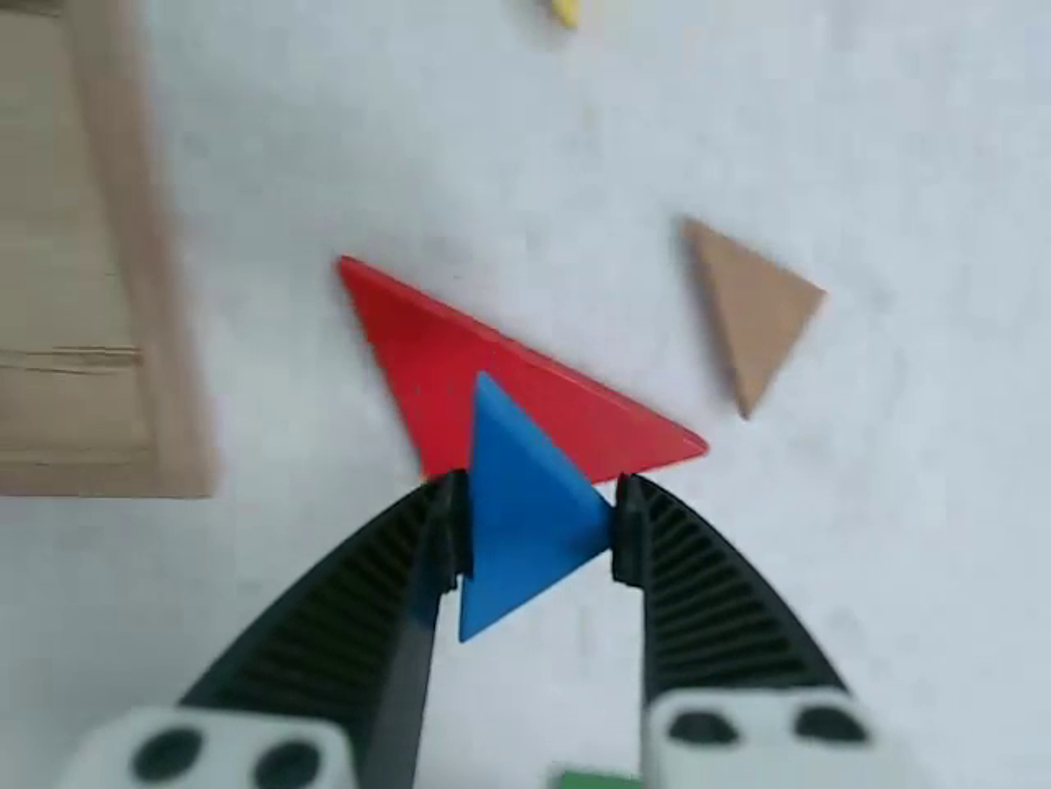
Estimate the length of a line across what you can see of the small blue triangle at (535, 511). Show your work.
Actual span ≈ 2.4 cm
Edges: (469, 507), (610, 516)
Apparent span = √((610 - 469)² + (516 - 507)²) = 141 px
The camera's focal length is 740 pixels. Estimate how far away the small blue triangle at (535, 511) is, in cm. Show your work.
Distance from the camera = focal length × actual span / apparent span = 740 × 2.4 / 141 = 12.6 cm
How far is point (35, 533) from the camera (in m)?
0.199
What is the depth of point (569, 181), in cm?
15.9
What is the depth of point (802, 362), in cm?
17.0
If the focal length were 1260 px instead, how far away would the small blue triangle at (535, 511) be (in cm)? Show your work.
Distance from the camera = focal length × actual span / apparent span = 1260 × 2.4 / 141 = 21.4 cm
